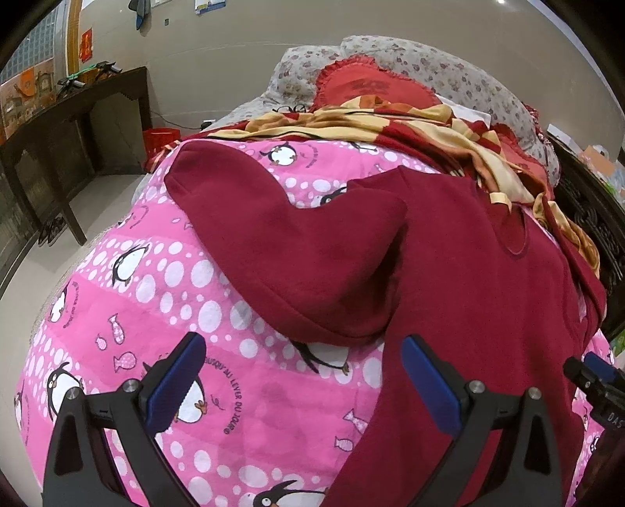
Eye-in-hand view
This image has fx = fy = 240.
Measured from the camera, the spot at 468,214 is 22 cm away.
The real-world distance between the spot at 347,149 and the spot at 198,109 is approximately 130 cm.
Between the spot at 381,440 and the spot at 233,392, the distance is 11 cm.
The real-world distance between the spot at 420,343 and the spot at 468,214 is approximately 21 cm.
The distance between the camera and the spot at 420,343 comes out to 9 cm.
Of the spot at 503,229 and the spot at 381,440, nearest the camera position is the spot at 381,440.
